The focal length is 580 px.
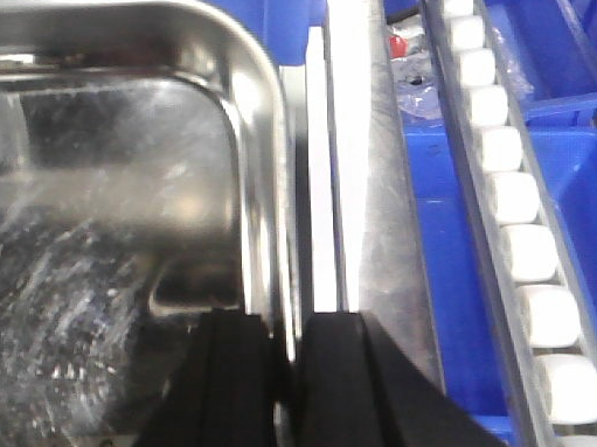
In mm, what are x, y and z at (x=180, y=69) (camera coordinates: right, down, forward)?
(-36, -47, 175)

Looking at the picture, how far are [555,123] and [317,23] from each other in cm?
56.5

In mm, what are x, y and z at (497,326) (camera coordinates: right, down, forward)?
(93, 48, 281)

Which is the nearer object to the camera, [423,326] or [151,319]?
[151,319]

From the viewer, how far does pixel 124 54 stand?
0.573ft

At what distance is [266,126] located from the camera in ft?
0.573

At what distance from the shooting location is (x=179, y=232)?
6.40 inches

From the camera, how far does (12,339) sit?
17.1 centimetres

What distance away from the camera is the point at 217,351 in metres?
0.103

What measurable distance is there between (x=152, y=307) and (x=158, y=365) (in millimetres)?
17

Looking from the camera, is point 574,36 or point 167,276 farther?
point 574,36

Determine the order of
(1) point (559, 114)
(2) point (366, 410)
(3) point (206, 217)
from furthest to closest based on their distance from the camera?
(1) point (559, 114) > (3) point (206, 217) > (2) point (366, 410)

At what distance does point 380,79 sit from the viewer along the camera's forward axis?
1.051 ft

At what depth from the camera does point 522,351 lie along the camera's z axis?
26.5 centimetres

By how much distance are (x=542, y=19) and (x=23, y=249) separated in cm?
98.6

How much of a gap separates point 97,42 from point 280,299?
9.7 centimetres

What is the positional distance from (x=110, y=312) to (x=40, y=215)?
1.41 inches

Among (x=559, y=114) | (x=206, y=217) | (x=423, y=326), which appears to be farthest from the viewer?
(x=559, y=114)

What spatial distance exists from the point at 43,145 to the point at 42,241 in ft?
0.094

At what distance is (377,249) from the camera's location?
0.839 ft

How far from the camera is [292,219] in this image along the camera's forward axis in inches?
6.37

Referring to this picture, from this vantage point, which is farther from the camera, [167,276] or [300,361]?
[167,276]

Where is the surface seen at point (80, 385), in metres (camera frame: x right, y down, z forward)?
(-0.063, 0.047, 0.168)
